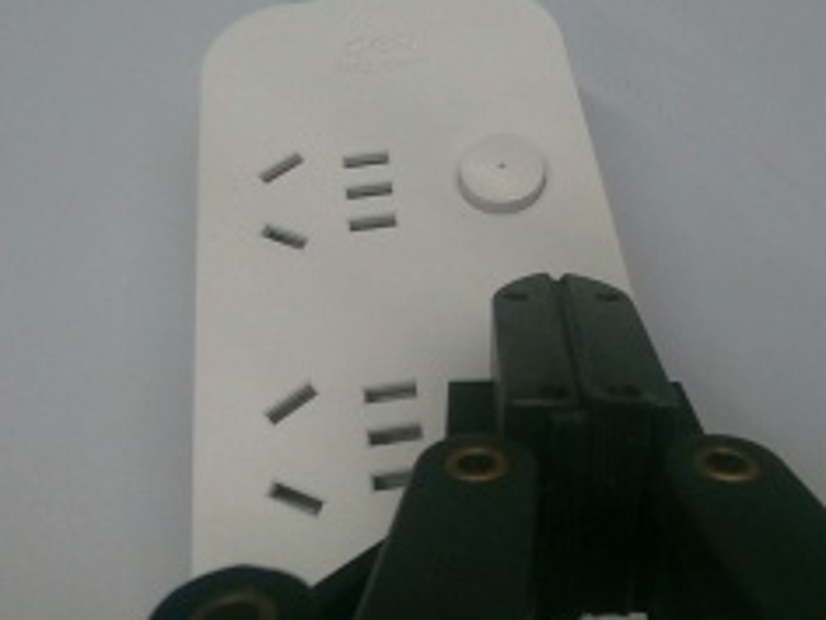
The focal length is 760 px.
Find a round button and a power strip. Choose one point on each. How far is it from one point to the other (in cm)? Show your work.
Round button: at (502, 173), depth ≈ 12.3 cm
Power strip: at (404, 187), depth ≈ 12.3 cm
Offset in the image plane ≈ 1.6 cm
Depth offset = 12.3 - 12.3 = 0.0 cm
Distance = sqrt(offset in the image plane^2 + depth offset^2) = sqrt(1.6^2 + 0.0^2) = 1.6 cm
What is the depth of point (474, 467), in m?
0.07
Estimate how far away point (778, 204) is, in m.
0.16
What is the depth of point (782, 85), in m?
0.18
